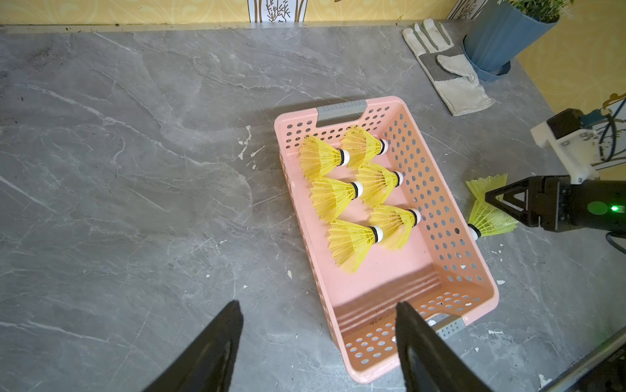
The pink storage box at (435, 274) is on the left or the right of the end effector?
right
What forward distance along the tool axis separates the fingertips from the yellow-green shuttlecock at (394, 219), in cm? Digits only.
21.0
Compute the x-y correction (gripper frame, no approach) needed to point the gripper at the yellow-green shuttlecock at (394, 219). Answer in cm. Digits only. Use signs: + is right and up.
12.0, -9.6
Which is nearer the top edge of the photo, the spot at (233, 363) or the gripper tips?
the gripper tips
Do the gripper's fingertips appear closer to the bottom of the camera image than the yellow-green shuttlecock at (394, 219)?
yes
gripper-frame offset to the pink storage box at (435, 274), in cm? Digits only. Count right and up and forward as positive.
19.2, -18.0, 19.0
